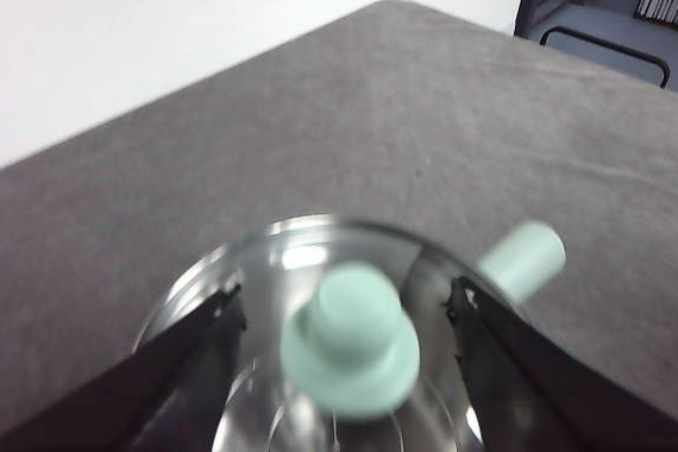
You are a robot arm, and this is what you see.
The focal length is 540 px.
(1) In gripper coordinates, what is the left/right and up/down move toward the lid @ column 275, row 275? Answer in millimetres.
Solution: Move 35 mm to the left and 63 mm down.
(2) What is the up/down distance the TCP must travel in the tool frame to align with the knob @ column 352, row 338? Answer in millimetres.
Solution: Approximately 40 mm down.
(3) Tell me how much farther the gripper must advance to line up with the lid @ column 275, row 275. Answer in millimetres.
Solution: It's 111 mm.
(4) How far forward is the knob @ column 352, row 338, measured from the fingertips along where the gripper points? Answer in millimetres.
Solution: Looks like 37 mm.
